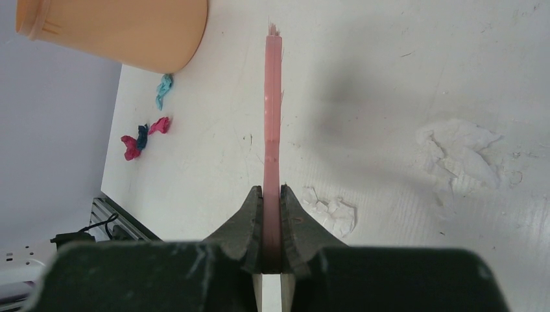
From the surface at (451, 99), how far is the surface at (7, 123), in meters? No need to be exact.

About 0.93 m.

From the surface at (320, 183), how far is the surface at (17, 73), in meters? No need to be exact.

About 0.81 m.

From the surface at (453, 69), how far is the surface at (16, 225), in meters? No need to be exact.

About 1.02 m.

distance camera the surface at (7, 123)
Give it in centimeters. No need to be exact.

69 cm or so.

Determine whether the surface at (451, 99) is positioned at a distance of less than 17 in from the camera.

Yes

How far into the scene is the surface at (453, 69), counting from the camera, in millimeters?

Looks like 251 mm.

